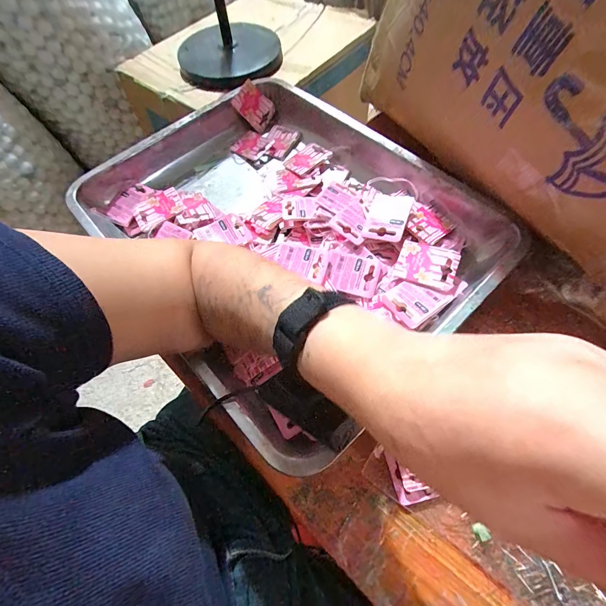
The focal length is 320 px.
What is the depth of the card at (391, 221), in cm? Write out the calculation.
Edges: (393, 195), (381, 241)
True span: about 5.4 cm
Span in pixels = sqrt((393 - 381)^2 + (241 - 195)^2) = 48 px
Depth = focal length * true span / span in pixels = 320 * 5.4 / 48 = 36.0 cm
